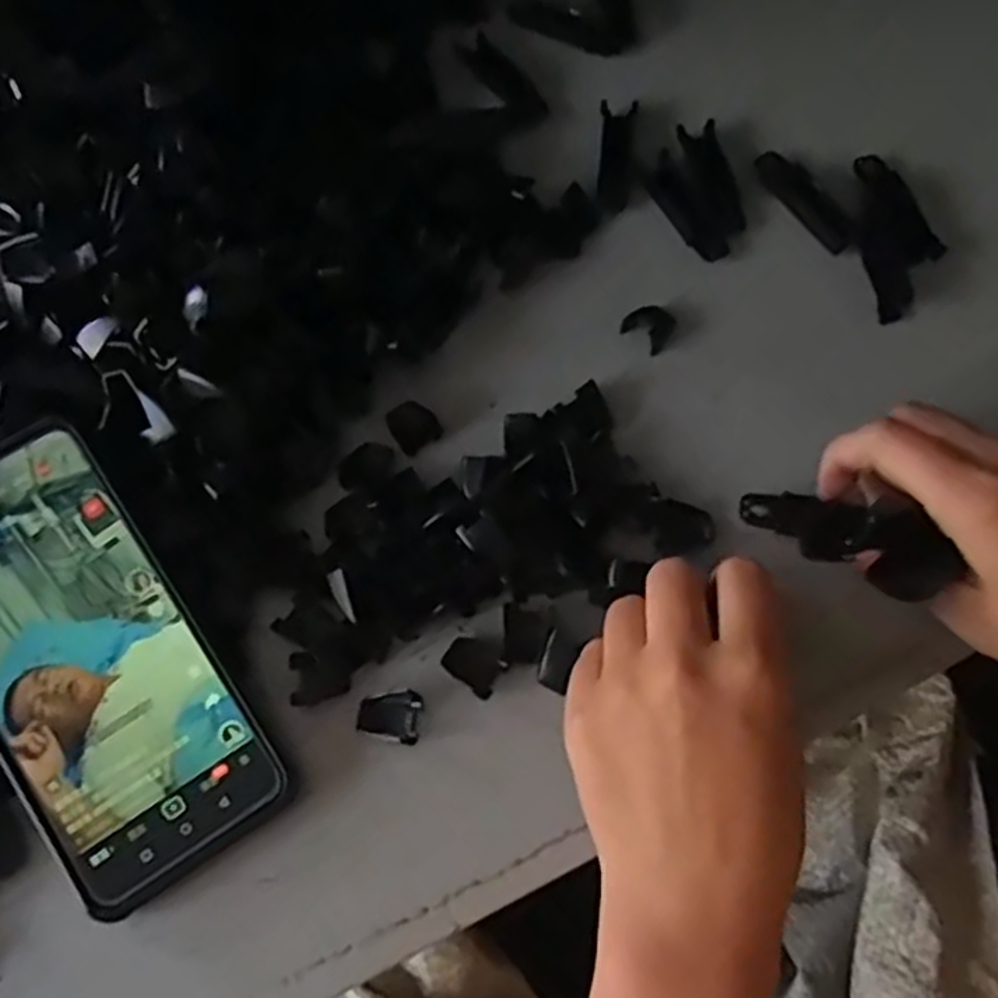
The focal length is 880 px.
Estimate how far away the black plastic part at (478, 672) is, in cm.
33.1
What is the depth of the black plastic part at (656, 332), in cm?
38.7
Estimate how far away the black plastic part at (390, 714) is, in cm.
32.6
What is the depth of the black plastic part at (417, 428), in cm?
37.3
